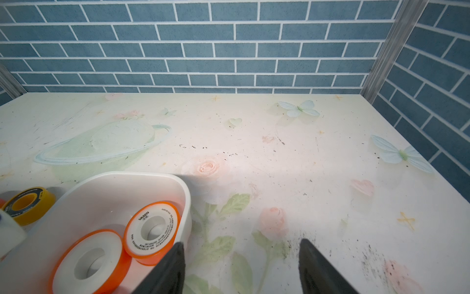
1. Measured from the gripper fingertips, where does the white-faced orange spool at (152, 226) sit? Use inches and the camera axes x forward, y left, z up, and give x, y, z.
(5.4, 4.7, -1.8)
